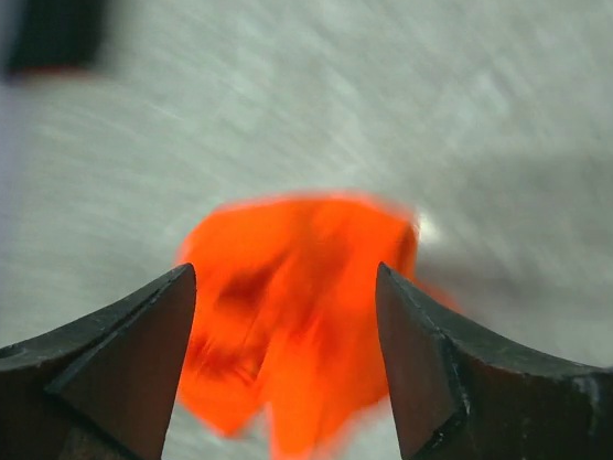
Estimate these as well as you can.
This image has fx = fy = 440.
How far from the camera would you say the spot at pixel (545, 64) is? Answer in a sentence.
In this image, the depth of the spot at pixel (545, 64) is roughly 36.5 cm.
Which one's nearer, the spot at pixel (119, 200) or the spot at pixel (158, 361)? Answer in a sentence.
The nearer to the camera, of the spot at pixel (119, 200) and the spot at pixel (158, 361), is the spot at pixel (158, 361).
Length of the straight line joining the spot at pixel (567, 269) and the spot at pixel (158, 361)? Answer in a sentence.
The actual distance between the spot at pixel (567, 269) and the spot at pixel (158, 361) is close to 33.6 cm.
